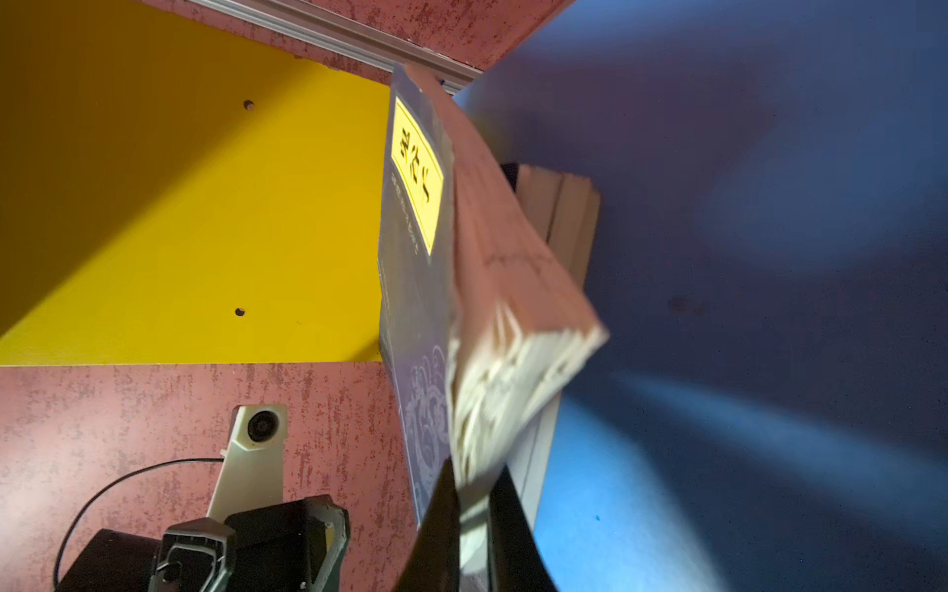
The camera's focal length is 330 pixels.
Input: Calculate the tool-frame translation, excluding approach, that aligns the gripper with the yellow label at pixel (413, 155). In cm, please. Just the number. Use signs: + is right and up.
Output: (-1.8, 7.4)
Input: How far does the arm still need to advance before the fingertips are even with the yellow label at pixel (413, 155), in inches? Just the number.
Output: 2.6
